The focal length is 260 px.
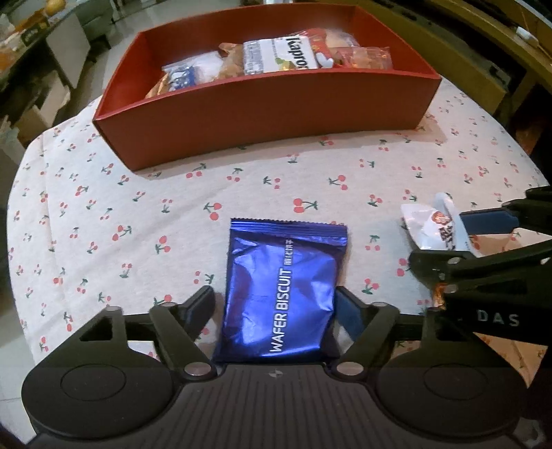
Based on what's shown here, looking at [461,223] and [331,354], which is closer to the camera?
[331,354]

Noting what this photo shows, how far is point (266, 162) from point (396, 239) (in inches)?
4.57

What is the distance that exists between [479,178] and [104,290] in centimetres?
35.1

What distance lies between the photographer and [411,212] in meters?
0.164

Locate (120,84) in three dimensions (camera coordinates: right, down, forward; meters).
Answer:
(-0.142, -0.136, 0.175)

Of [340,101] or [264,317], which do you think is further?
[340,101]

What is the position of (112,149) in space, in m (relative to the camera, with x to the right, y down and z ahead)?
(-0.133, -0.068, 0.171)

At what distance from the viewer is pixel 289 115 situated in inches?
7.30

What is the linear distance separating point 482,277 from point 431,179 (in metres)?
0.141

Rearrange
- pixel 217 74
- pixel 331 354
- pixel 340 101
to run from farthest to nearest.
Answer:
pixel 217 74 > pixel 340 101 > pixel 331 354

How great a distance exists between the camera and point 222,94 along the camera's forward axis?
155mm

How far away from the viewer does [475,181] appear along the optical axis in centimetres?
19.6

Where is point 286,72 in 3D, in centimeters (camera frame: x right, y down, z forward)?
(0.7, -10.7, 14.9)

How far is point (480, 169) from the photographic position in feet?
0.662

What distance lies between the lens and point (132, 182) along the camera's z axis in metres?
0.198

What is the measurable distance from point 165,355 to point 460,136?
319 millimetres

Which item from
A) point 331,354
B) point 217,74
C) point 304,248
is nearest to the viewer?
point 331,354

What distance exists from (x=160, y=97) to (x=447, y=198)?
22.2cm

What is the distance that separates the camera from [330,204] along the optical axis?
0.610ft

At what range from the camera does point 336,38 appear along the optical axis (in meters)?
0.219

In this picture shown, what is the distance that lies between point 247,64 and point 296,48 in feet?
0.145

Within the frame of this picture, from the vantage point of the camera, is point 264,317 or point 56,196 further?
point 56,196

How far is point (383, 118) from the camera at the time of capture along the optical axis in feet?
0.656
